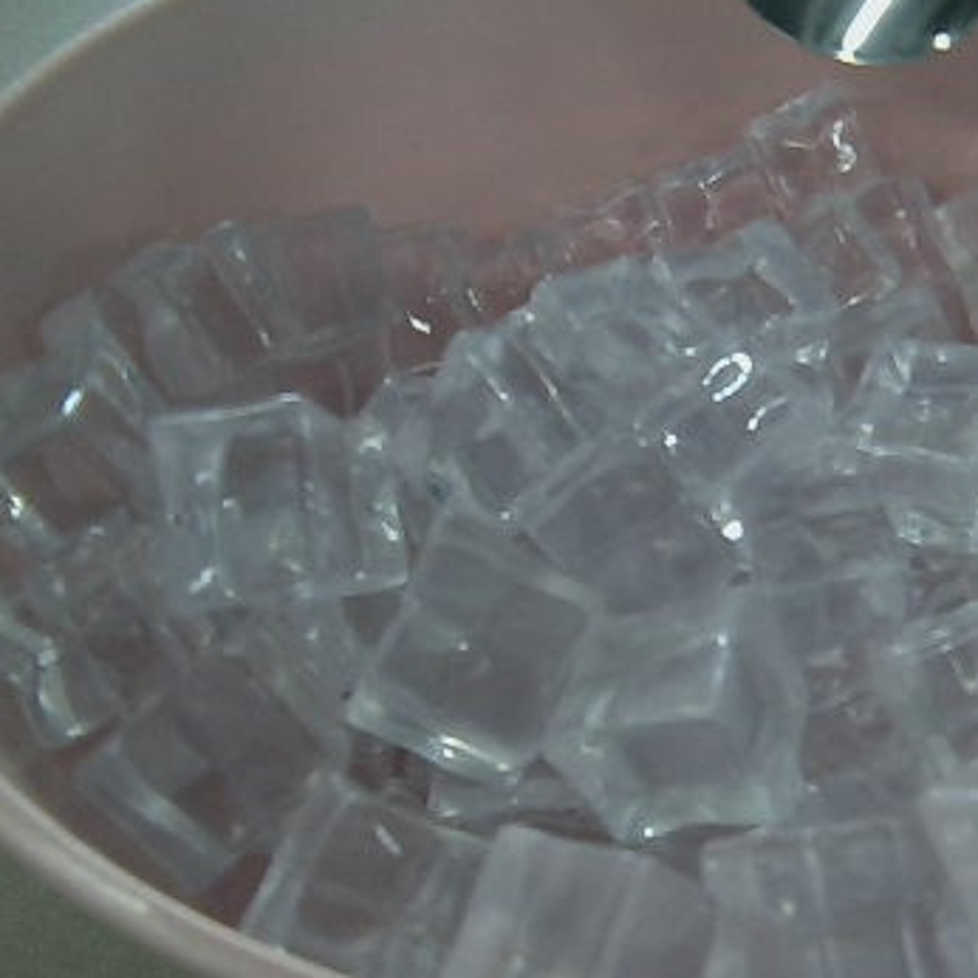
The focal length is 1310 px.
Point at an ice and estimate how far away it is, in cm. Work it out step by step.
Pixel: (733, 640)
Edges: (547, 736), (804, 698)
Span in the image = √((804 − 547)² + (736 − 698)²) = 260 px
Real span ≈ 3.2 cm
Depth = focal length × real span / span in the image = 1310 × 3.2 / 260 = 16.1 cm
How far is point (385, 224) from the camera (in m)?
0.218
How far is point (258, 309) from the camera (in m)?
0.195
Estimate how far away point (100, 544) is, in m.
0.155
